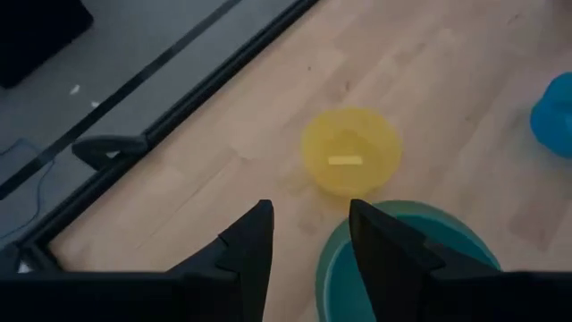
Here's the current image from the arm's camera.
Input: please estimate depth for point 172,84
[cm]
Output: about 146 cm
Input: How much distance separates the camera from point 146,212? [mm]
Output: about 384 mm
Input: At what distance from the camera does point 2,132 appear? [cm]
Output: about 140 cm
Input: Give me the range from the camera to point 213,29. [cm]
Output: about 161 cm
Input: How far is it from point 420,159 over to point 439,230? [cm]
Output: about 13 cm
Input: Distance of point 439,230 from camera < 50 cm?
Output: yes
